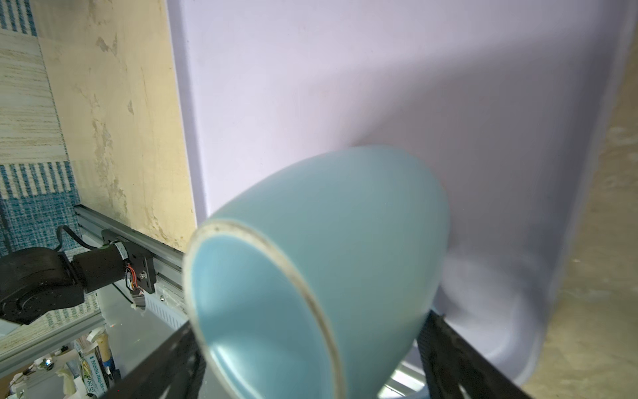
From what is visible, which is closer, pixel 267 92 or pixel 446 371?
pixel 446 371

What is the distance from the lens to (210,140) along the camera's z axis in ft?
0.699

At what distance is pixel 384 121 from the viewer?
0.417 feet

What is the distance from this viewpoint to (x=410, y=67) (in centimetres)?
11.5

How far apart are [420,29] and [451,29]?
0.014 meters

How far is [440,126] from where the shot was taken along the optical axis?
0.113 meters

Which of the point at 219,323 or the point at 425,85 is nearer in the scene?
the point at 219,323

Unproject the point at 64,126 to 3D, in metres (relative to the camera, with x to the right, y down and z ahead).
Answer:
(-0.534, -0.140, 0.476)

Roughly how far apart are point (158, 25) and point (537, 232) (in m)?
0.337

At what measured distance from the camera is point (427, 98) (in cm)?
11.4

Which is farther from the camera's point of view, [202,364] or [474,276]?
[474,276]

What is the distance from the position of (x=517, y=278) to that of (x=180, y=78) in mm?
277

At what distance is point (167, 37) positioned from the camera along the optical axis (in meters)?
0.223

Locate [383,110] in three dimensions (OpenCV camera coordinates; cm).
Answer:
(3.9, -4.5, 12.6)

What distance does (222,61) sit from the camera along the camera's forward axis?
0.184 m

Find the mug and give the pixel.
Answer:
(328, 242)

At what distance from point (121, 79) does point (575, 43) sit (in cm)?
41.9

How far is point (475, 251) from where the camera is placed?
11.5 cm
